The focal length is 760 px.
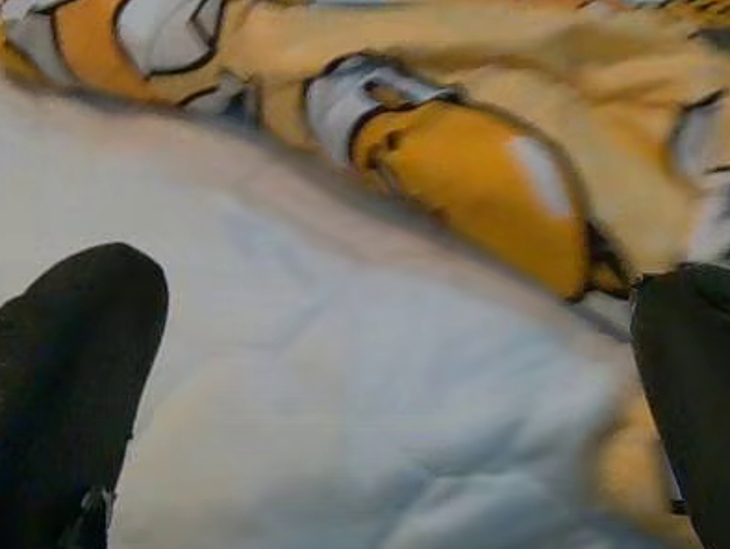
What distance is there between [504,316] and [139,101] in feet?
0.954

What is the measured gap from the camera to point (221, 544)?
12.08 inches

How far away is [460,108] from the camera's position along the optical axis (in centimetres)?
38.2

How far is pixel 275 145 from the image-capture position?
18.40 inches

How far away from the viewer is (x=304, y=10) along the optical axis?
0.419 metres

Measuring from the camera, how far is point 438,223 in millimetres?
416

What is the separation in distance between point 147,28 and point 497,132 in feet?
0.739

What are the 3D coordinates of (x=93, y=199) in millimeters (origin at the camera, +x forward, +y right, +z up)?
(424, -153, 42)

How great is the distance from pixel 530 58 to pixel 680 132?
3.34 inches

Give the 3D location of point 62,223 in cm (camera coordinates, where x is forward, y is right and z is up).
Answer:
(40.7, -16.4, 2.7)

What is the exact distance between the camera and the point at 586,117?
396 mm

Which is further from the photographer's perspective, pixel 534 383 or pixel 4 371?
pixel 534 383

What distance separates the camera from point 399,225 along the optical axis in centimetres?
41.5

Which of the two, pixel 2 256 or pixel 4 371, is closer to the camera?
pixel 4 371

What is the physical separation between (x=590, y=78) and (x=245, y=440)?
26.7 centimetres

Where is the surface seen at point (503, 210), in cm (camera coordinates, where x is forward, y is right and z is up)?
(36.3, 6.5, 3.0)

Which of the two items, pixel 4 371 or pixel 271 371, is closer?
pixel 4 371

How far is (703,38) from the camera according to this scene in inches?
23.36

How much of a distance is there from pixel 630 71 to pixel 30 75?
1.271 feet

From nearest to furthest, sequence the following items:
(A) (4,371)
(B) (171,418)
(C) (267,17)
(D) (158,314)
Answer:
(A) (4,371)
(D) (158,314)
(B) (171,418)
(C) (267,17)

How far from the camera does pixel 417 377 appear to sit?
343mm

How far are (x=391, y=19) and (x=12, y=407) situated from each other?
38.6cm

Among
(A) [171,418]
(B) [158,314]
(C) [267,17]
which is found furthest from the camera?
(C) [267,17]
